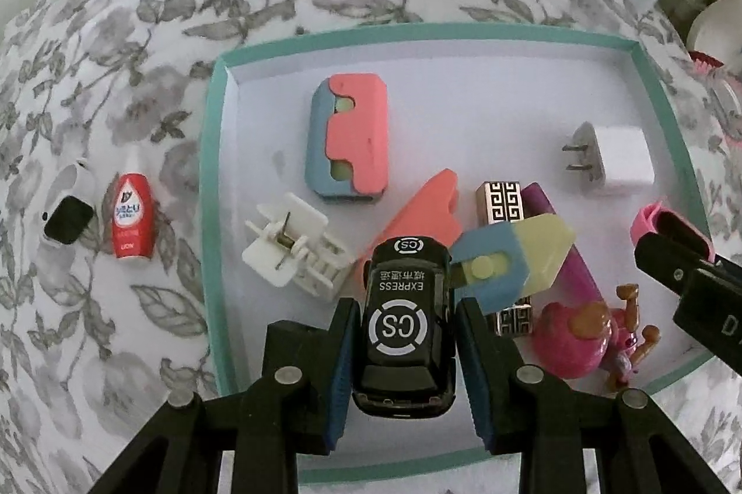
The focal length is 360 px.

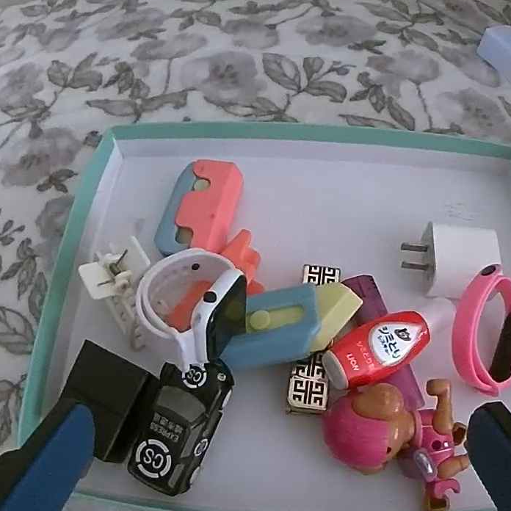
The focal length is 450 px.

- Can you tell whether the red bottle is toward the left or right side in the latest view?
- Right
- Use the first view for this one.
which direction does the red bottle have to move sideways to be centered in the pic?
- Right
